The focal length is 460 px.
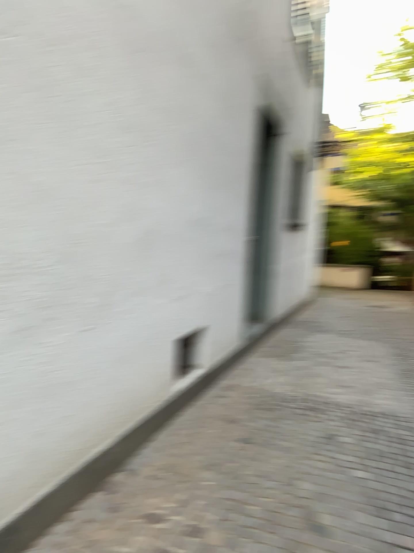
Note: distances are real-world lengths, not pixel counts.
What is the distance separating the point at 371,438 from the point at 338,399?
0.69 meters

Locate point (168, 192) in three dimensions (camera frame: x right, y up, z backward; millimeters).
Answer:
(-200, 412, -2432)

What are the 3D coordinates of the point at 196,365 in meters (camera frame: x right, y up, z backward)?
(-0.07, -0.62, -3.04)

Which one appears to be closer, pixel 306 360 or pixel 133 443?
pixel 133 443

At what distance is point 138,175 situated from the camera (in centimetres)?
218

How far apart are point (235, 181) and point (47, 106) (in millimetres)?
1722

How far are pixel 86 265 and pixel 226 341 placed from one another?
1.94 meters

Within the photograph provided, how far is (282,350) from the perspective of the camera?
4.85 metres

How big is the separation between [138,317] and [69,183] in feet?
2.35

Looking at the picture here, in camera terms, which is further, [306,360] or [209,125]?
[306,360]

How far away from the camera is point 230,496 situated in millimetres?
2344

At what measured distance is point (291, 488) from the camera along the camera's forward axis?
249 centimetres

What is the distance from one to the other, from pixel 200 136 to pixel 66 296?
1272mm

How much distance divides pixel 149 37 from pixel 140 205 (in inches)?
32.0

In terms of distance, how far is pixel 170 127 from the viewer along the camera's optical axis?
2.40 metres

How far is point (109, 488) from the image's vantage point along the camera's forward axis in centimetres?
238

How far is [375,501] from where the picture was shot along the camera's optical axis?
246 cm

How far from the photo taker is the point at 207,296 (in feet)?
10.1

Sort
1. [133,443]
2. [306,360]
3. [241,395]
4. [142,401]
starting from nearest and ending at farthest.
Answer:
1. [142,401]
2. [133,443]
3. [241,395]
4. [306,360]

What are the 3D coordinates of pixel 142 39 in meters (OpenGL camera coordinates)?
(-0.30, 1.10, -2.19)

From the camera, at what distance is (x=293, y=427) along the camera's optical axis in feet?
11.0

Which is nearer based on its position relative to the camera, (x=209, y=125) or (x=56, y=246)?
(x=56, y=246)

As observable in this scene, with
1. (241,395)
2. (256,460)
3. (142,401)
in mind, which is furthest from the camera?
(241,395)
